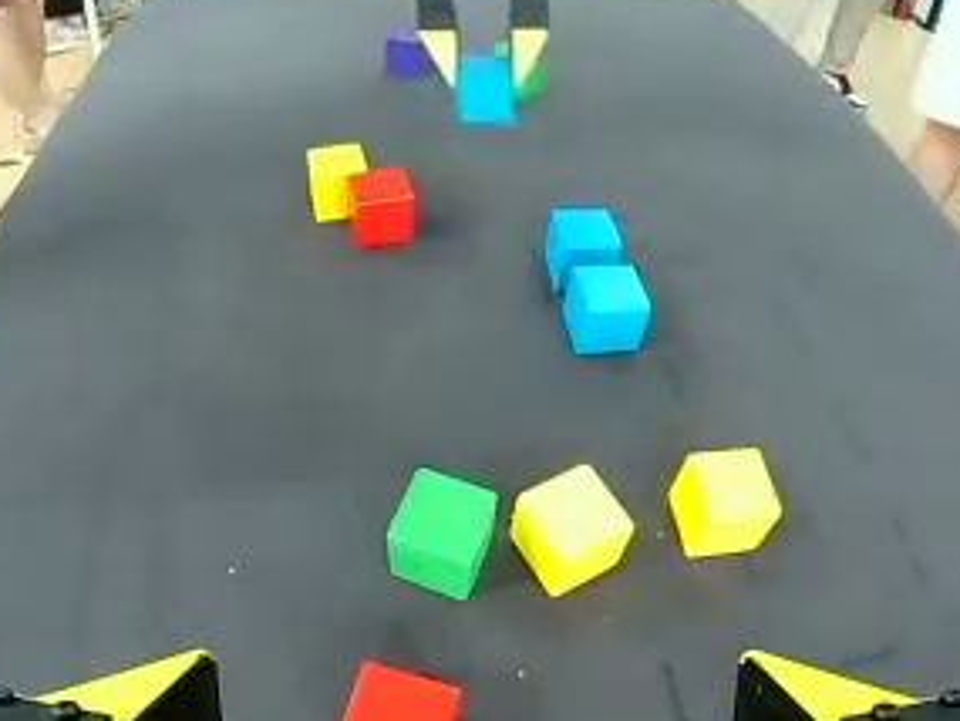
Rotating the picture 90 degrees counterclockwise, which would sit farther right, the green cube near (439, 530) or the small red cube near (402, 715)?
the small red cube
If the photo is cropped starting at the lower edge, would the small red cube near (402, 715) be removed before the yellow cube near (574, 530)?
yes
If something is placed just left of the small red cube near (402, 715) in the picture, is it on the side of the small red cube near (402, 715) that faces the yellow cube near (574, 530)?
no
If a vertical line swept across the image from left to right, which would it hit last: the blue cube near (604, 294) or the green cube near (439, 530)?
the blue cube
